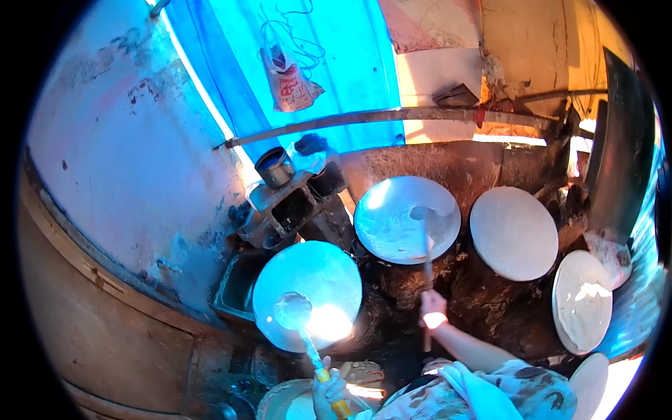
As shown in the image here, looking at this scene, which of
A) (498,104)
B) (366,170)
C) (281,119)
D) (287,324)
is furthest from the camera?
(366,170)

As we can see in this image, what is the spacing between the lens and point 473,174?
910 millimetres

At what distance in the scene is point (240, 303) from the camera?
101.8 centimetres

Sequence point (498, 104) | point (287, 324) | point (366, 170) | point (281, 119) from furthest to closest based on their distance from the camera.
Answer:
point (366, 170), point (281, 119), point (498, 104), point (287, 324)

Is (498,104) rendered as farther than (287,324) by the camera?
Yes

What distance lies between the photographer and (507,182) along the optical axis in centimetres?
84.8

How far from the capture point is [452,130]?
77.6 centimetres

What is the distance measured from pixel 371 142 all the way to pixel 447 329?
2.698ft

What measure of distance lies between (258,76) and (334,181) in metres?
0.601

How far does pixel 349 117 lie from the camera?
79.0 centimetres

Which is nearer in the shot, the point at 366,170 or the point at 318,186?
the point at 318,186

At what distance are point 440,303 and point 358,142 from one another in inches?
30.82

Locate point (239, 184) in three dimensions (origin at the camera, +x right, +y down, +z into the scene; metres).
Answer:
(-0.648, -0.202, 1.199)

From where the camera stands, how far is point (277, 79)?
0.578m

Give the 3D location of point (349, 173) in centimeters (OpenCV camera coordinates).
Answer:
(2.6, -22.8, 111.8)

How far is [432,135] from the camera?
824mm

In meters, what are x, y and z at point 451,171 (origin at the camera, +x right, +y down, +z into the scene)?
(0.525, -0.221, 0.944)

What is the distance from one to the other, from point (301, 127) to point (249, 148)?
439mm

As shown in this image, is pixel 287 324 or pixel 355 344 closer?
pixel 287 324

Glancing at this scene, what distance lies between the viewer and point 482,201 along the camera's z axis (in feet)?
2.081

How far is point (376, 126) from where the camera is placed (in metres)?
0.865

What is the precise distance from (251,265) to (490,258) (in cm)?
125.8

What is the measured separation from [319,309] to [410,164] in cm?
76.6
